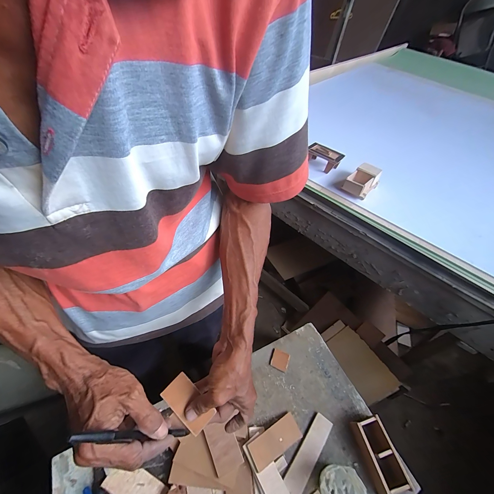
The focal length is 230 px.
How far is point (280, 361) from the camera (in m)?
0.540
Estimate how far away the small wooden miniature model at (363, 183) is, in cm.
69.0
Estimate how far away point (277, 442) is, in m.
0.436
